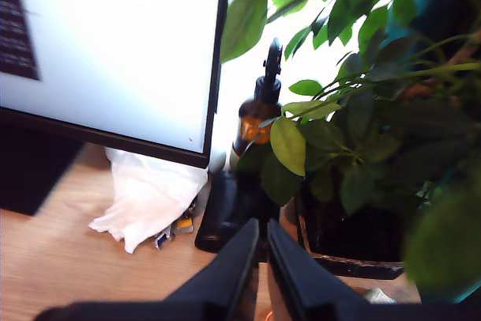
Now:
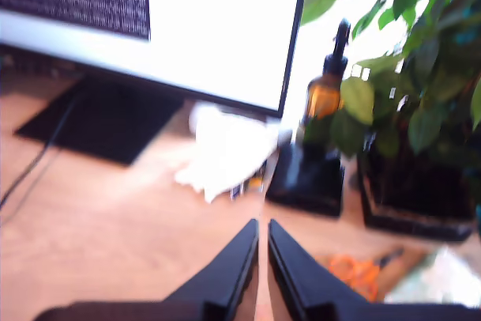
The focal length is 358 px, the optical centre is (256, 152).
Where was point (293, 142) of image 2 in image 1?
[226, 170]
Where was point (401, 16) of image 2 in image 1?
[337, 38]
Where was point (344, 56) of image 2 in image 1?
[277, 79]
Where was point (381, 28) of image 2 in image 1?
[315, 47]
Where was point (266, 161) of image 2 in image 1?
[196, 196]
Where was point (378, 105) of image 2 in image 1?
[310, 157]
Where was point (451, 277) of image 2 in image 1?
out of view
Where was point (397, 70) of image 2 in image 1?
[329, 118]
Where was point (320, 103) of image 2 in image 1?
[254, 129]
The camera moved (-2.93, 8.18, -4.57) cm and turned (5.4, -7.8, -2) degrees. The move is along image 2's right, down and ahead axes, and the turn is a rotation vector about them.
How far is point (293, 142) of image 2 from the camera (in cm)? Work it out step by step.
In image 1: (226, 170)
Lens distortion: small
Without the rotation = (226, 170) rotated by (-5.4, 7.8, 2) degrees = (274, 204)
Disparity in y = 204 - 142 = 62 px
Pixels from centre = 204 - 152 = 52 px
Depth = (focal length × move down - pixels from centre × move ahead) / disparity = (358 × 8.18 - 52 × (-4.57)) / 62 = (2928.44 - (-237.64)) / 62 = 3166.08 / 62 = 51.1 cm
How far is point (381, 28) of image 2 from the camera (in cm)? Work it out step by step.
In image 1: (315, 47)
Lens distortion: small
Without the rotation = (315, 47) rotated by (-5.4, 7.8, 2) degrees = (368, 83)
Disparity in y = 83 - 28 = 55 px
Pixels from centre = 83 - 152 = -69 px
Depth = (focal length × move down - pixels from centre × move ahead) / disparity = (358 × 8.18 - (-69) × (-4.57)) / 55 = (2928.44 - 315.33) / 55 = 2613.11 / 55 = 47.5 cm
